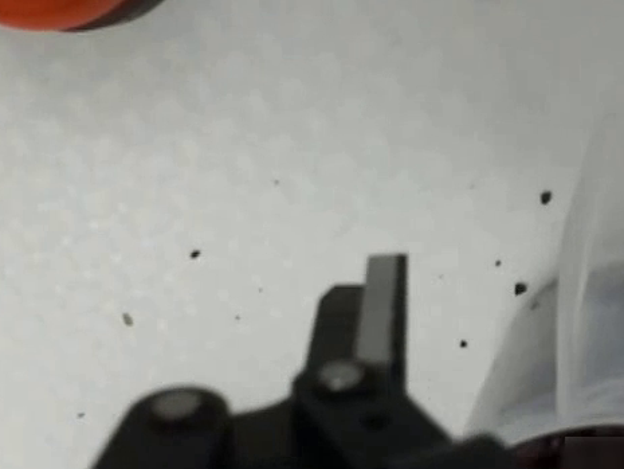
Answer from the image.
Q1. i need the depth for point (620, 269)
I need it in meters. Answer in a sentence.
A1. Measured from the camera, point (620, 269) is 0.241 m away.

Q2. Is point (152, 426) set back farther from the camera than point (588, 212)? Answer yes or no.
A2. no

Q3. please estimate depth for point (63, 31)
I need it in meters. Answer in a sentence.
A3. From where the picture was taken, point (63, 31) is about 0.258 m away.

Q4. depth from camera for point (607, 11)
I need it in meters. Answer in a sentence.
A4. The range from the camera to point (607, 11) is 0.229 m.

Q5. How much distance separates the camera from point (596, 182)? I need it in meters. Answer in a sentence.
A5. From the lens, point (596, 182) is about 0.245 m away.

